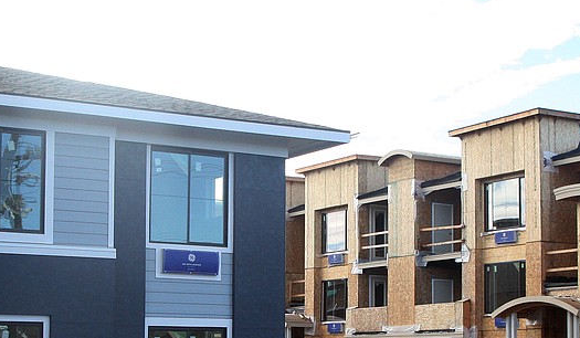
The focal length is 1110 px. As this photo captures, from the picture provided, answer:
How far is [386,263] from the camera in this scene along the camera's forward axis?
49.1 meters

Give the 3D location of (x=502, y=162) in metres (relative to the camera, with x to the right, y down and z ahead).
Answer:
(7.99, -0.22, 41.88)

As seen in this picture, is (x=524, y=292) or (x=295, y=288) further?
(x=295, y=288)

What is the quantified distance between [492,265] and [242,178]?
2386 centimetres

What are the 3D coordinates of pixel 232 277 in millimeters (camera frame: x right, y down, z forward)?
(-1076, 2038, 20698)

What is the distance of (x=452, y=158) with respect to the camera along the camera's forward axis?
1890 inches

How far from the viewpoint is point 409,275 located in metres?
46.9

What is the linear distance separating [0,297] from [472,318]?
27503 millimetres

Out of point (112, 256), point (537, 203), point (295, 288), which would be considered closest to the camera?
point (112, 256)

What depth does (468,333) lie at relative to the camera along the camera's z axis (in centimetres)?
4293

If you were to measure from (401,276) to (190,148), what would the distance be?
27951mm

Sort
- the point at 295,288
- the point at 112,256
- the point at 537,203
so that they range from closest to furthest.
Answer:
the point at 112,256, the point at 537,203, the point at 295,288

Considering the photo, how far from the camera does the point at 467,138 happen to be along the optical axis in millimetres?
43671

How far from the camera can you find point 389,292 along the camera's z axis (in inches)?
1890

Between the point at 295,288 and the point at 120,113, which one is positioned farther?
the point at 295,288

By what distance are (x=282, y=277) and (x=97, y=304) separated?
361 cm

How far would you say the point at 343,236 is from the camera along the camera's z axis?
52886 mm

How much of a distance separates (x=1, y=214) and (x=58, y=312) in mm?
1897

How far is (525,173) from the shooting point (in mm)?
40903

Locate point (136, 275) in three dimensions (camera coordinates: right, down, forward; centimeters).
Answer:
(-273, 190, 1968)

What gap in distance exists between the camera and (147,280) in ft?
65.3

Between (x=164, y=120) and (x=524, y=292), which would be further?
(x=524, y=292)

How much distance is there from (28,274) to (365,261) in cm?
3344
